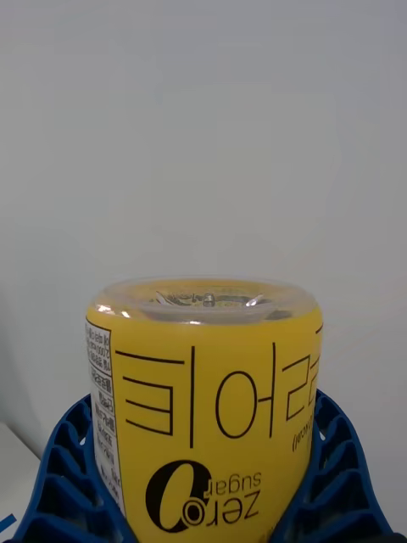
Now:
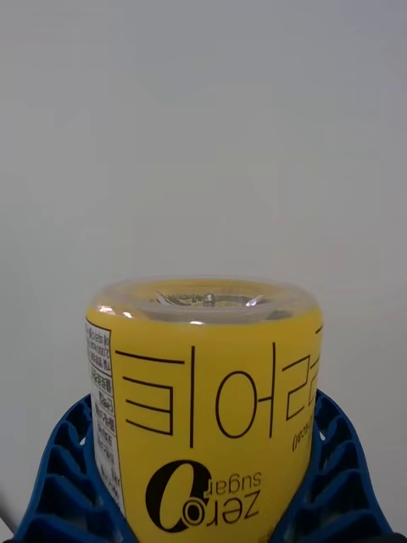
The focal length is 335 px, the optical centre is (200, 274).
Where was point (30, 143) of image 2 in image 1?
[71, 167]
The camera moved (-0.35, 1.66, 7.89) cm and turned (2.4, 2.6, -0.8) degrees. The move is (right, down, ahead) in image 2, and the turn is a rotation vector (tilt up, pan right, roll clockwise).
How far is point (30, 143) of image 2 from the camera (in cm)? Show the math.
Match in image 1: (71, 167)
Lens distortion: small
With the camera's turn undone = (71, 167) rotated by (-2.4, -2.6, 0.8) degrees = (56, 179)
Disparity in y = 179 − 143 = 36 px
Pixels from centre = 179 − 274 = -95 px
Depth = (focal length × move down − pixels from centre × move ahead) / disparity = (335 × 1.66 − (-95) × 7.89) / 36 = (556.1 − (-749.55)) / 36 = 1305.65 / 36 = 36.3 cm
